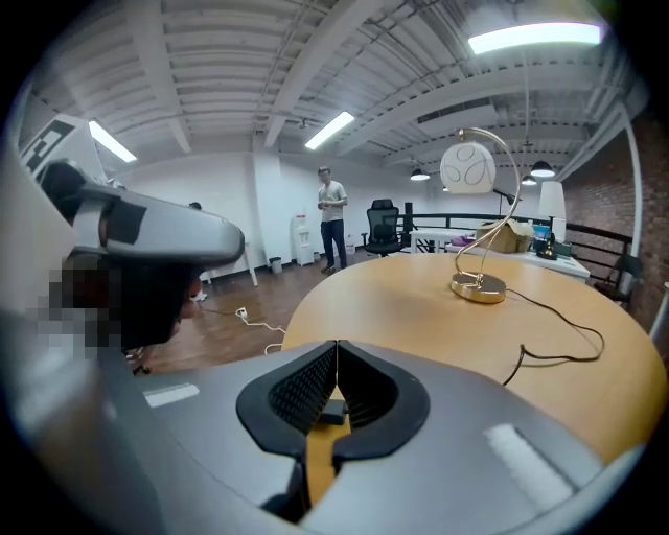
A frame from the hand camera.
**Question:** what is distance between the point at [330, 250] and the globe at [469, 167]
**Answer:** 2563mm.

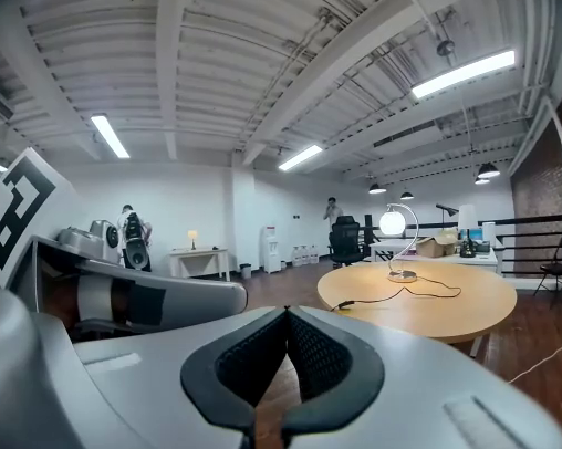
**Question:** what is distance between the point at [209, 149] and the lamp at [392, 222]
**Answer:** 4096mm.

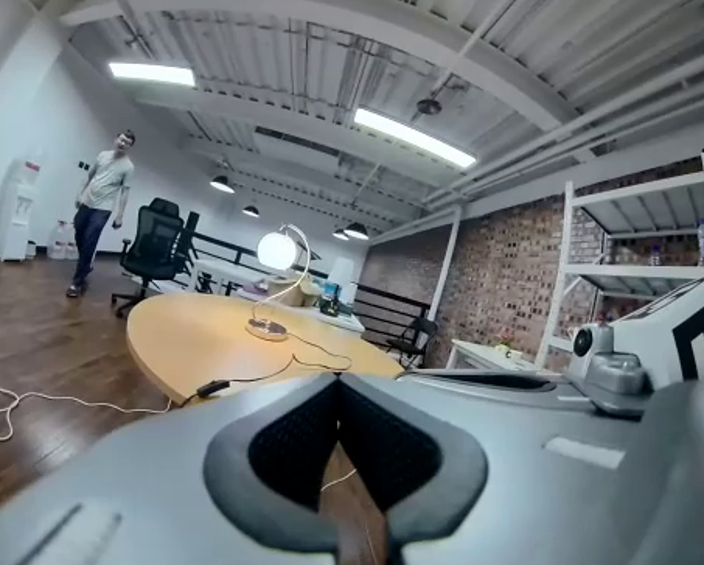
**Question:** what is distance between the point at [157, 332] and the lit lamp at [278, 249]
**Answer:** 435mm.

